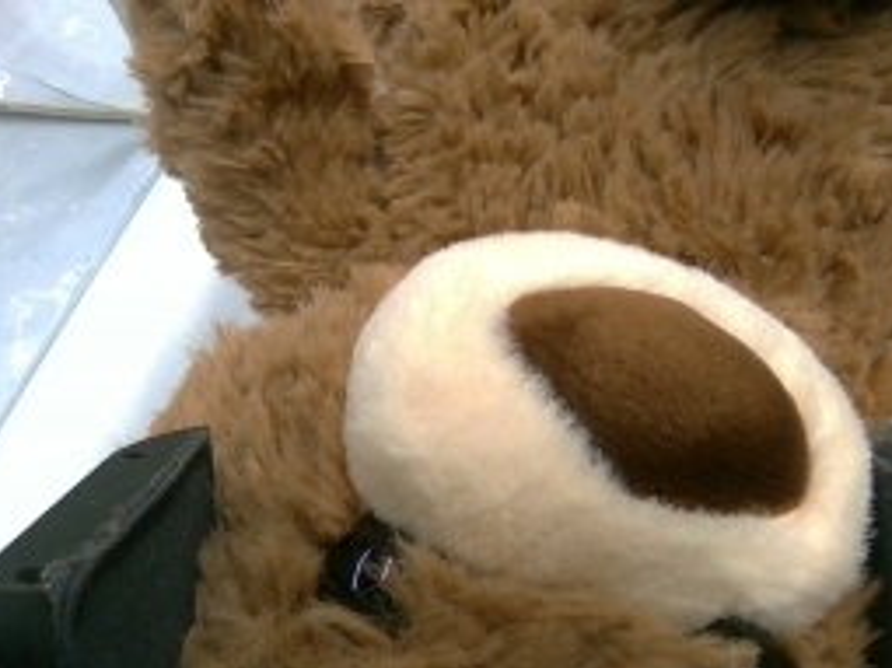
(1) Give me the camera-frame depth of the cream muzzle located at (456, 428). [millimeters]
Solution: Approximately 82mm.
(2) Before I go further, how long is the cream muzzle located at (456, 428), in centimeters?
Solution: Approximately 6.2cm.
